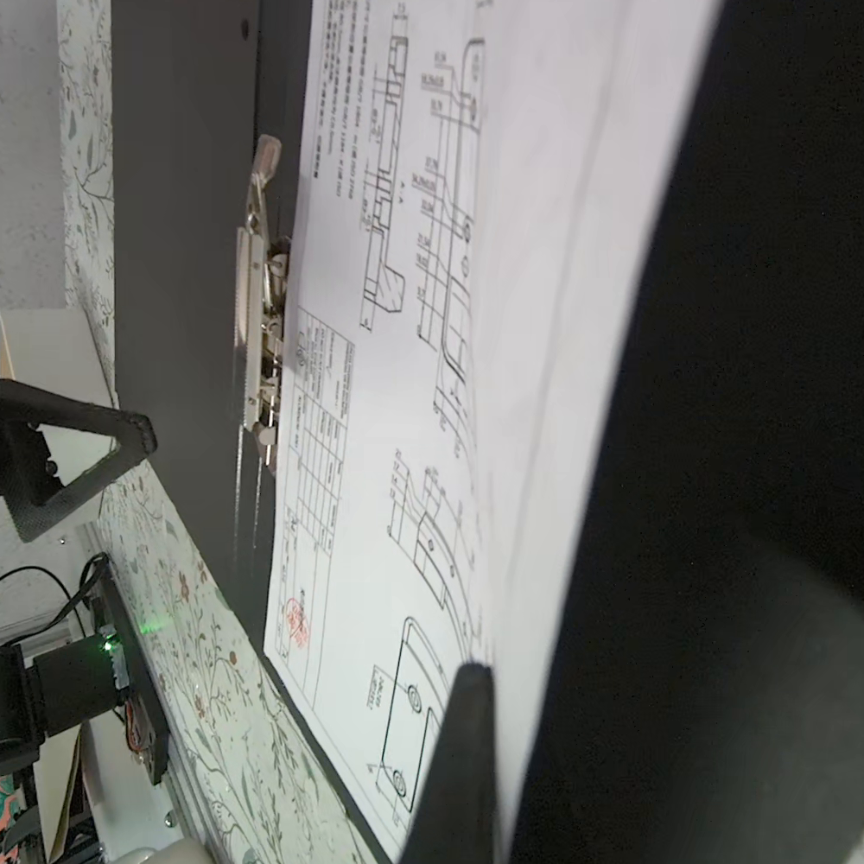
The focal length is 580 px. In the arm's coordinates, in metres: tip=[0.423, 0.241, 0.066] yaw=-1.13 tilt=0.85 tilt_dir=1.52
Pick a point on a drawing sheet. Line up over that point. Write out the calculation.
Drawing sheet: pixel (412, 336)
Spot straight below the gripper: (642, 595)
Gap right in the image ~ -0.075 m
Gap up in the image ~ 0.051 m
Image right, in the arm's axes = (cos(yaw), sin(yaw)) = (cos(-1.13), sin(-1.13)) = (0.427, -0.904)
Image up, in the arm's axes = (-sin(yaw), cos(yaw)) = (0.904, 0.427)
Move = gap right * image right + gap up * image up = -0.075 * (0.427, -0.904) + 0.051 * (0.904, 0.427) = (0.014, 0.090) m
Goal = tip + move = (0.423, 0.241) + (0.014, 0.090) = (0.437, 0.331) m
Distance to move = sqrt(0.014**2 + 0.090**2) = 0.091 m
Lined up already (within 0.02 m)? 0.091 >= 0.02, so no
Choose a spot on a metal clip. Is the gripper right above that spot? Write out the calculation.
Metal clip: pixel (263, 257)
Spot straight below the gripper: (642, 595)
Gap right in the image ~ -0.136 m
Gap up in the image ~ 0.075 m
Image right, in the arm's axes = (cos(yaw), sin(yaw)) = (cos(-1.13), sin(-1.13)) = (0.427, -0.904)
Image up, in the arm's axes = (-sin(yaw), cos(yaw)) = (0.904, 0.427)
Move = gap right * image right + gap up * image up = -0.136 * (0.427, -0.904) + 0.075 * (0.904, 0.427) = (0.010, 0.155) m
Goal = tip + move = (0.423, 0.241) + (0.010, 0.155) = (0.433, 0.396) m
Distance to move = sqrt(0.010**2 + 0.155**2) = 0.155 m
Lined up (within 0.02 m)? 0.155 >= 0.02, so no
